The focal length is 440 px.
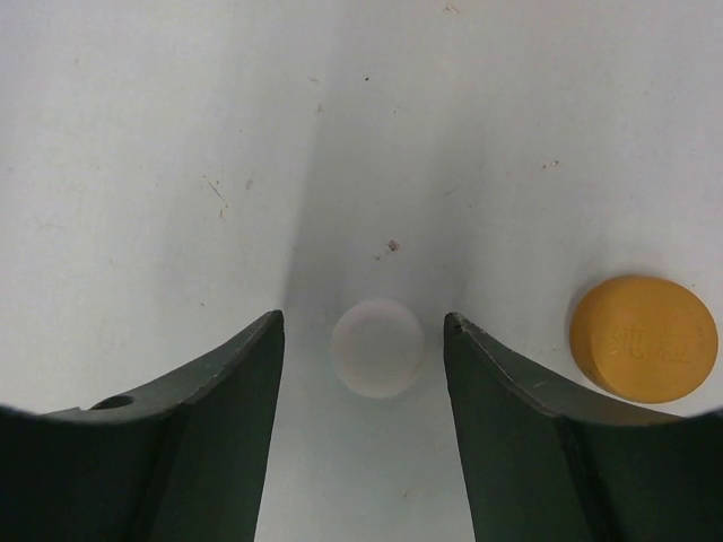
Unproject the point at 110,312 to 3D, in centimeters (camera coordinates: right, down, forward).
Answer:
(-10.0, 1.5, 17.0)

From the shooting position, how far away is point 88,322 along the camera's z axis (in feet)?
0.563

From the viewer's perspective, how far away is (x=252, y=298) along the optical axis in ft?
0.537

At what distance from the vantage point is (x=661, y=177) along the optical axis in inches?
5.81

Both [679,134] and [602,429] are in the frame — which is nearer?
[602,429]

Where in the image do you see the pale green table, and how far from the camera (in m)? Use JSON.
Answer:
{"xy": [136, 136], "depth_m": 0.172}

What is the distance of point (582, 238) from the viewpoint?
0.150m

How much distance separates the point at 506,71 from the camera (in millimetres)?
155

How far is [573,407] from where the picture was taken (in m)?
0.073

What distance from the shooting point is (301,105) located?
16.4 cm

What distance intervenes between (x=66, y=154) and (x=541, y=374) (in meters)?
0.191

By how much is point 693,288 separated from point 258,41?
0.584ft

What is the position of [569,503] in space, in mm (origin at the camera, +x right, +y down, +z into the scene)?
(29, 32, 62)

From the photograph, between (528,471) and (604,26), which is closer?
(528,471)

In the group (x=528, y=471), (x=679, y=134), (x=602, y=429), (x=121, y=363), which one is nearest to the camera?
(x=602, y=429)

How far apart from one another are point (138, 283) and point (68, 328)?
3.4 cm

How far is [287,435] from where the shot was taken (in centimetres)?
16.0

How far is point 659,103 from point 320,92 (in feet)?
0.387
